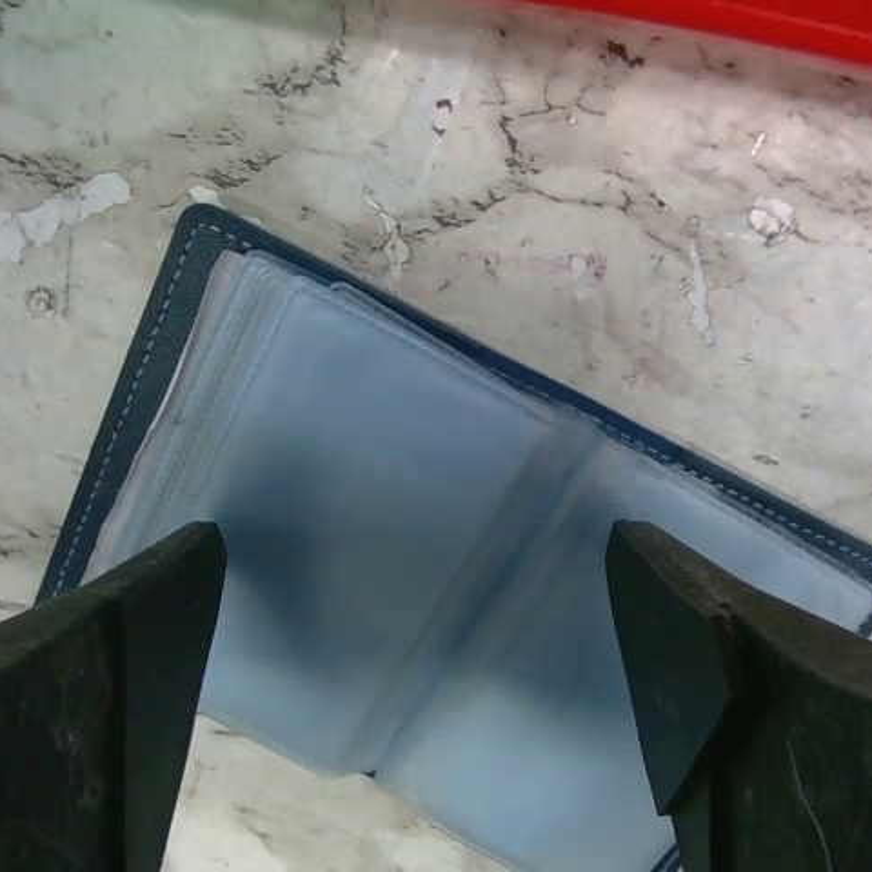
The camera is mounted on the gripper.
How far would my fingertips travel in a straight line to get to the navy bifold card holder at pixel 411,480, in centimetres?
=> 1.2
